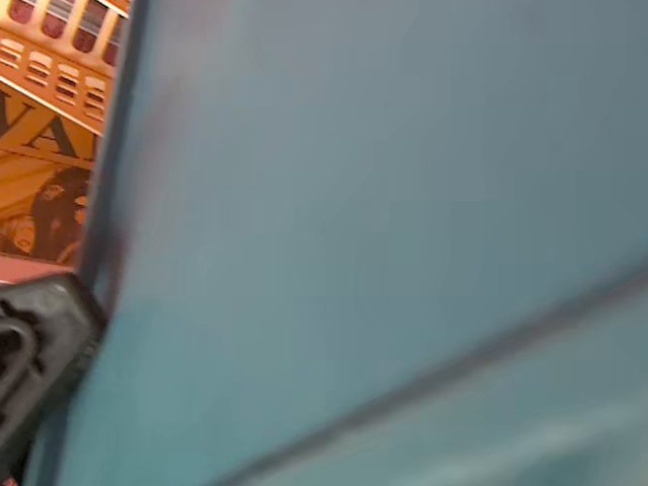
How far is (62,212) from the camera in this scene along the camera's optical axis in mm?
456

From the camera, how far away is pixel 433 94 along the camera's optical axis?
0.218 ft

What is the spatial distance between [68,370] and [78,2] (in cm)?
46.1

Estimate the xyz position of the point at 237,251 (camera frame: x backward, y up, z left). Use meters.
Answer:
(-0.100, -0.001, 0.012)

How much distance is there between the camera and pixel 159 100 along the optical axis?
0.596 ft

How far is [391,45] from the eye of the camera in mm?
78

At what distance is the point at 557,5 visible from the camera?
6.0 centimetres

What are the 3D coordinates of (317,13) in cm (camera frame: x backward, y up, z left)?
(-9.9, 3.1, 0.1)

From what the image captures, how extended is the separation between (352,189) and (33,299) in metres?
0.104

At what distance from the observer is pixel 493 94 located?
0.058 m

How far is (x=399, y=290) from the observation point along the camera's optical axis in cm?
6.0

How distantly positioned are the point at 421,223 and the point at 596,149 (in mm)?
16

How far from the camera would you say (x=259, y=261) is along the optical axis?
0.297 feet

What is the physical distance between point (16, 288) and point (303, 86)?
90 mm

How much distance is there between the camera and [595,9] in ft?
0.185

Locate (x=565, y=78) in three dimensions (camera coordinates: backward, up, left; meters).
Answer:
(-0.056, 0.013, -0.021)

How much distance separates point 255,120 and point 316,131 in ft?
0.087
